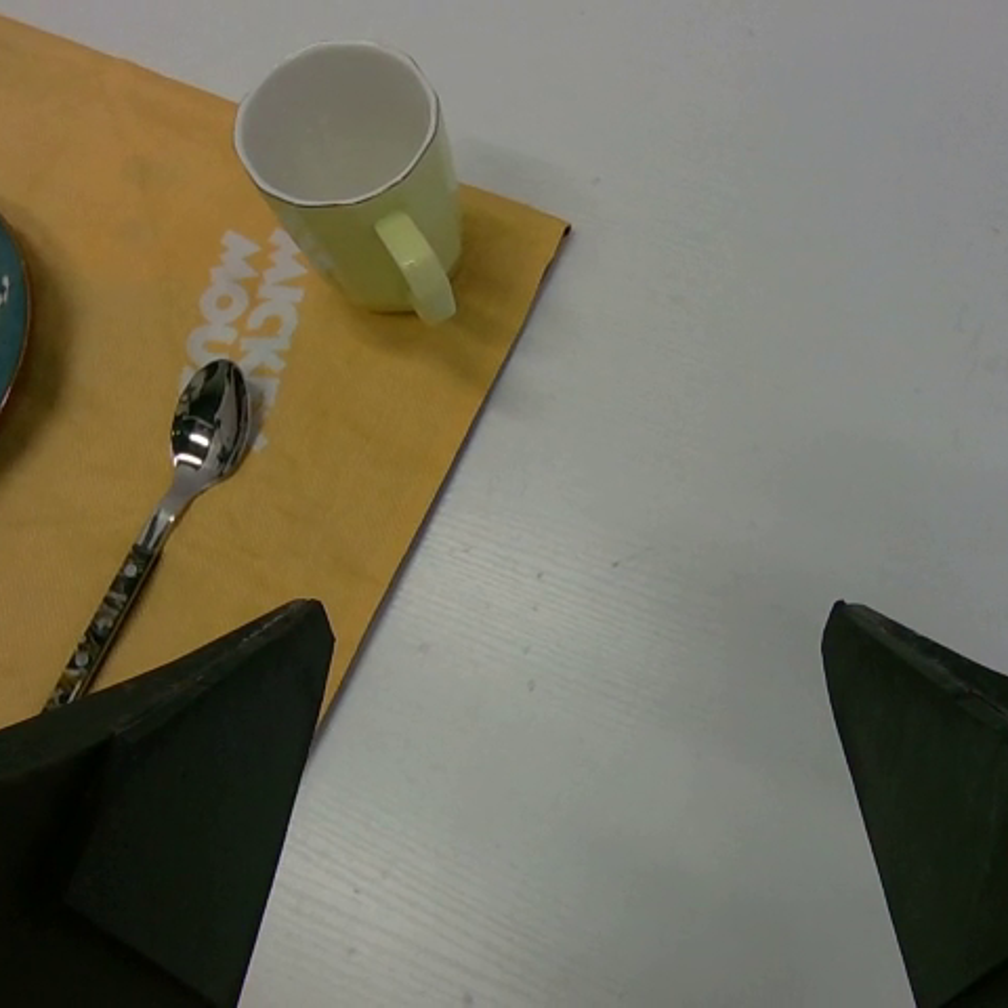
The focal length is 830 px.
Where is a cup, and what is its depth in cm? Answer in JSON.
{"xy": [341, 137], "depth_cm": 34.3}
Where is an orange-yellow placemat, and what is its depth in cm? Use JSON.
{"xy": [164, 267], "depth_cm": 44.1}
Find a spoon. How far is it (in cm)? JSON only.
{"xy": [211, 421], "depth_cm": 39.7}
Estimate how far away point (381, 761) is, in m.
0.366
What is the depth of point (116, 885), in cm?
8.2
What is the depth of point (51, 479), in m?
0.410
